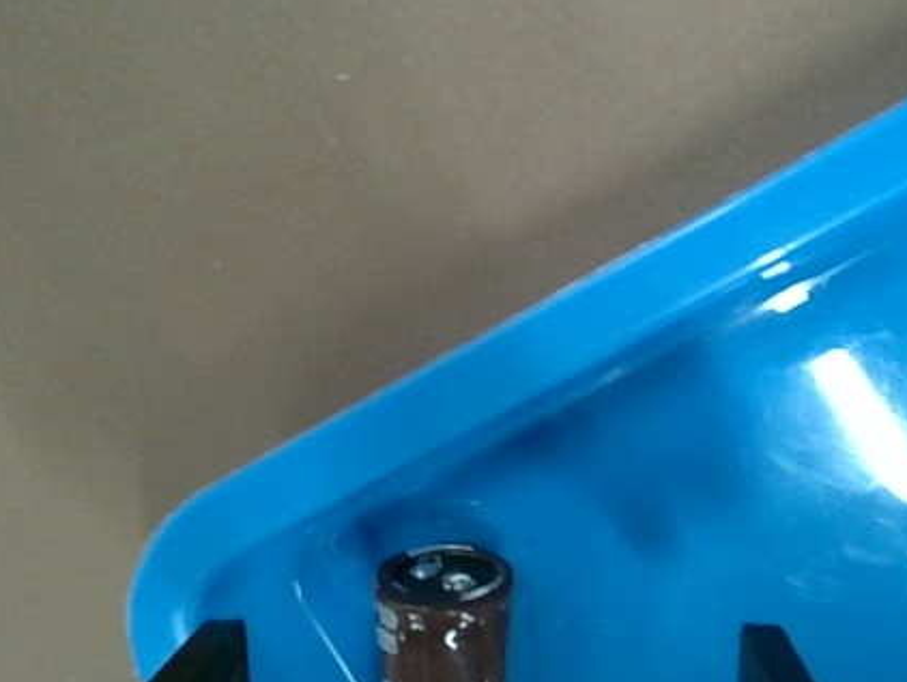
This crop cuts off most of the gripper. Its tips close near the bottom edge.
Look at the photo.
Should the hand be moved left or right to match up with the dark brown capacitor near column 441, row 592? Left
